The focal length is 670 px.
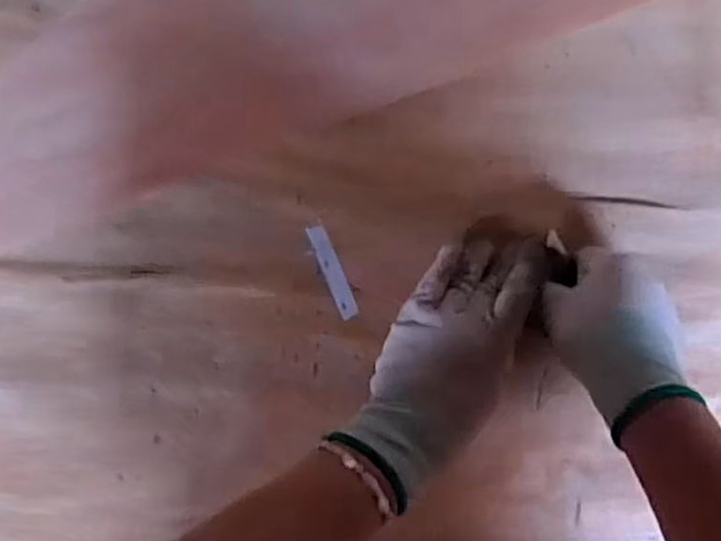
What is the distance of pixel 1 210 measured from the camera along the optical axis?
1.648 feet

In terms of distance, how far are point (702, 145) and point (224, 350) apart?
0.38m

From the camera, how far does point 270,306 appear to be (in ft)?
1.60

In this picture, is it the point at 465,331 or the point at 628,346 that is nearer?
the point at 628,346

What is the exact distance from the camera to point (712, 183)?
49.8cm

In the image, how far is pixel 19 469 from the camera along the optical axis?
0.47 m

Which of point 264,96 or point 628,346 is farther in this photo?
point 264,96

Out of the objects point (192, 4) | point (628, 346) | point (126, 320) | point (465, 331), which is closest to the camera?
point (628, 346)

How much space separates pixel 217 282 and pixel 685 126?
1.194 ft

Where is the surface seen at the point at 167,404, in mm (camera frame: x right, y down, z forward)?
(-138, 95, 472)

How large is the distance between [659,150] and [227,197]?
12.59 inches

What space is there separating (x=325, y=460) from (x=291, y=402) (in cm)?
10.2

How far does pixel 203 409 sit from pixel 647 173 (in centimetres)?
36.5

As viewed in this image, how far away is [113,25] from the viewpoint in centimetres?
52.1

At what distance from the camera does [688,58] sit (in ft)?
1.69

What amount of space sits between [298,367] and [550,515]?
20.2cm

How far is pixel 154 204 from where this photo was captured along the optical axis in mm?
492

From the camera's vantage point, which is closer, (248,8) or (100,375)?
(100,375)

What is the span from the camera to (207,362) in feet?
1.57

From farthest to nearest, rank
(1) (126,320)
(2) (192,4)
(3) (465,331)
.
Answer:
(2) (192,4) → (1) (126,320) → (3) (465,331)

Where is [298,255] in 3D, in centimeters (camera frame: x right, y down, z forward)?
(-4.6, -1.1, 49.4)

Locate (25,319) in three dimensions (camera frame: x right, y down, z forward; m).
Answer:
(-0.248, 0.036, 0.487)

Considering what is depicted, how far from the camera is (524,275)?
44.5 centimetres
